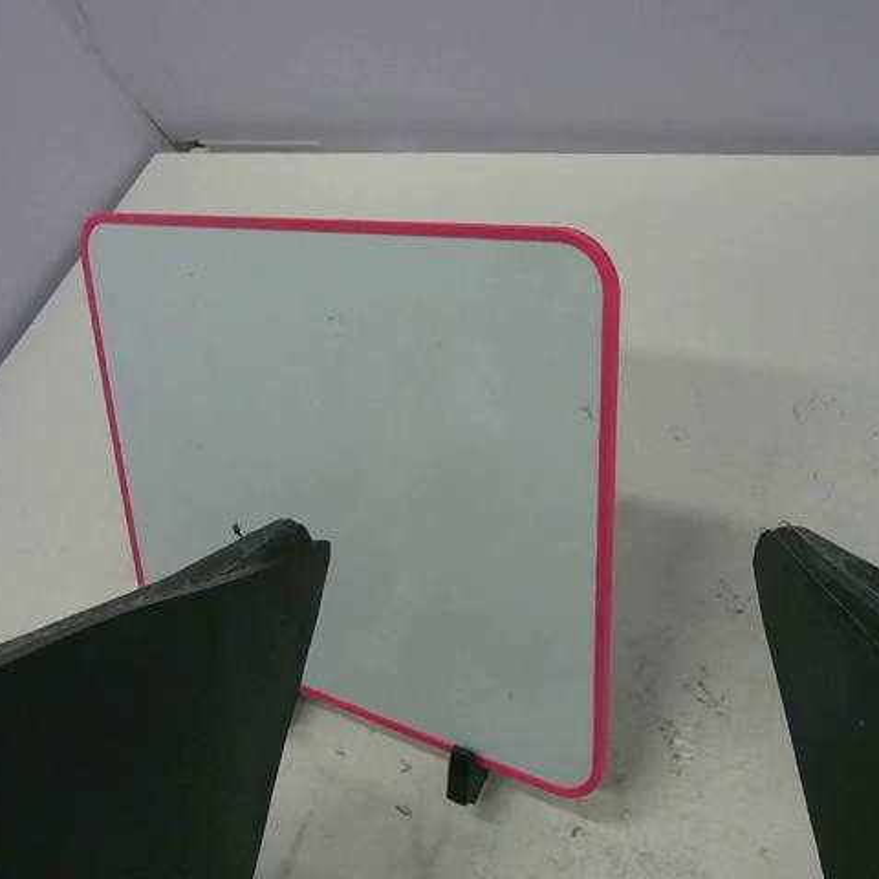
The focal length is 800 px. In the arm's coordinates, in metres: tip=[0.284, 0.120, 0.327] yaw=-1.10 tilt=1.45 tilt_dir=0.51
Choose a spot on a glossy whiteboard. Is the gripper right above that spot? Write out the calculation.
Glossy whiteboard: at (361, 367)
Going straight down, the gripper lands at: (720, 799)
Offset right in the picture: about -0.132 m
Offset up in the picture: about 0.169 m
Picture right, in the arm's axes = (cos(yaw), sin(yaw)) = (cos(-1.10), sin(-1.10)) = (0.454, -0.891)
Picture up, in the arm's axes = (-sin(yaw), cos(yaw)) = (0.891, 0.454)
Move = offset right * picture right + offset up * picture up = -0.132 * (0.454, -0.891) + 0.169 * (0.891, 0.454) = (0.091, 0.194) m
Goal = tip + move = (0.284, 0.120) + (0.091, 0.194) = (0.375, 0.314) m
Distance to move = sqrt(0.091^2 + 0.194^2) = 0.214 m
Lined up (within 0.02 m)? 0.214 >= 0.02, so no
